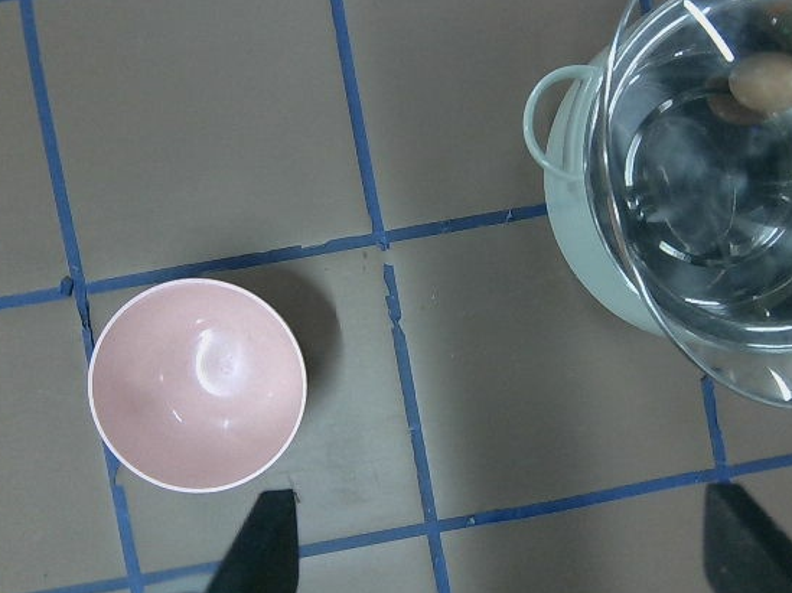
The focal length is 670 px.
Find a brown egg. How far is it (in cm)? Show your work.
Pixel: (768, 82)
Opposite edges: (771, 52), (771, 113)
Size in pixels = 113 - 52 = 61 px
True size ≈ 3.9 cm
Distance from the camera = focal length · true size / size in pixels = 670 · 3.9 / 61 = 42.8 cm
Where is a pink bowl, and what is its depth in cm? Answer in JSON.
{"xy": [198, 367], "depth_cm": 51.6}
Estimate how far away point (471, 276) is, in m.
0.529
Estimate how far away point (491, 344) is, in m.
0.532
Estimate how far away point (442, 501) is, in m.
0.537
